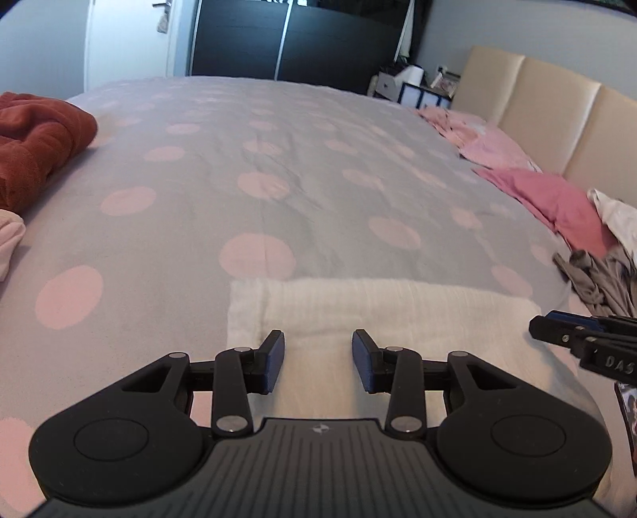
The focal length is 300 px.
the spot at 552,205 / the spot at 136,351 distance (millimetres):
877
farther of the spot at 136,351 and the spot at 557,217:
spot at 557,217
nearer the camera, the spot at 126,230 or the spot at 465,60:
spot at 126,230
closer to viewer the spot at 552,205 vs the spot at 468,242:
spot at 468,242
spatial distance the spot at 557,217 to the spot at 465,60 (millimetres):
1541
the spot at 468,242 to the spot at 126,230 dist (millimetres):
446
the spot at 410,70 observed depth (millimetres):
1461
